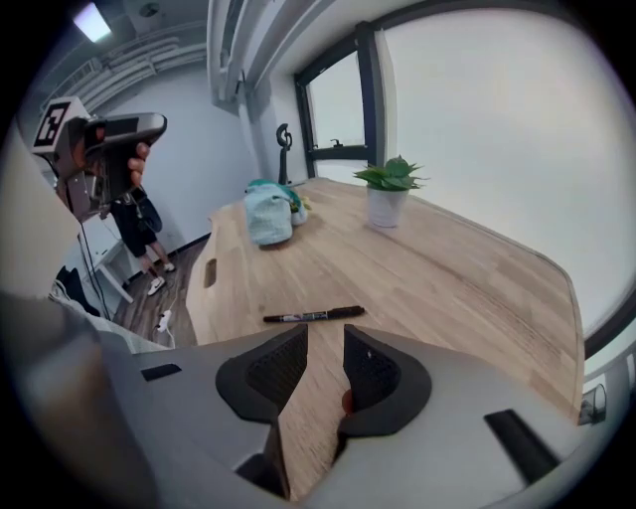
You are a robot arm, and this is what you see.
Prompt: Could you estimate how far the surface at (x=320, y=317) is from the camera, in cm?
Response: 18.8 centimetres.

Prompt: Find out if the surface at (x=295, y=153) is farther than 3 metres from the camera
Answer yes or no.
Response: No

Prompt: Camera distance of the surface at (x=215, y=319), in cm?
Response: Roughly 20.2 centimetres.

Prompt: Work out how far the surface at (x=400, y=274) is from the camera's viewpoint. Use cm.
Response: 23.6 centimetres, roughly.

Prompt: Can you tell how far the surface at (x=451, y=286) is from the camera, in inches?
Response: The depth is 7.8 inches.

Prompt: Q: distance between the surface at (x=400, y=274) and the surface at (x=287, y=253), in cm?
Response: roughly 23.2 centimetres

